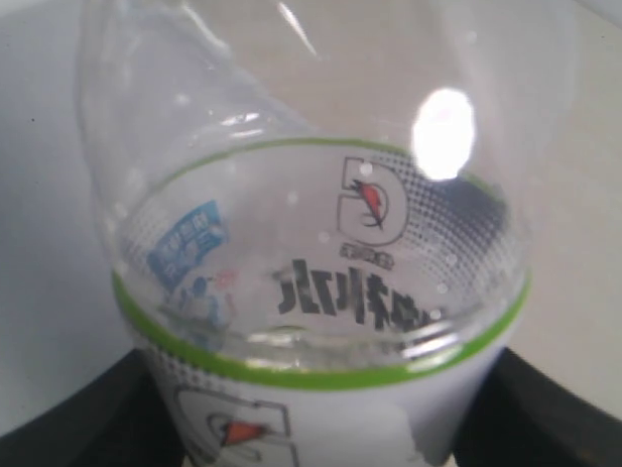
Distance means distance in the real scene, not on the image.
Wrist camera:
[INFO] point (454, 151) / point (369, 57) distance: 4 inches
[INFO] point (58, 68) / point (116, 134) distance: 2 inches
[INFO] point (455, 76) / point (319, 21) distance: 4 inches
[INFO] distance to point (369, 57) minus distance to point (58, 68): 3 inches
